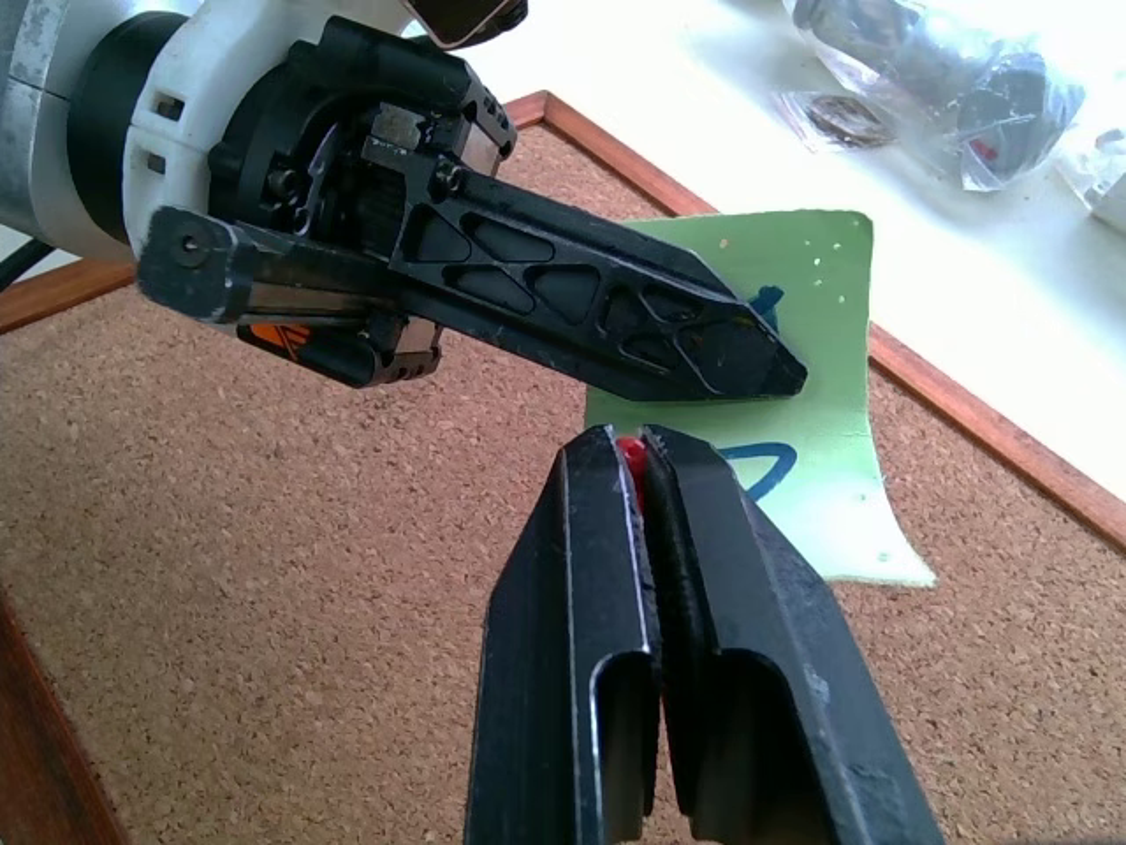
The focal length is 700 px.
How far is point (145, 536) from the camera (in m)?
0.179
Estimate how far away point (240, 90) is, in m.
0.107
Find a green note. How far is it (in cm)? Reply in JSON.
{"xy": [806, 396], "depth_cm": 12.2}
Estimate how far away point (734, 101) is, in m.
0.351
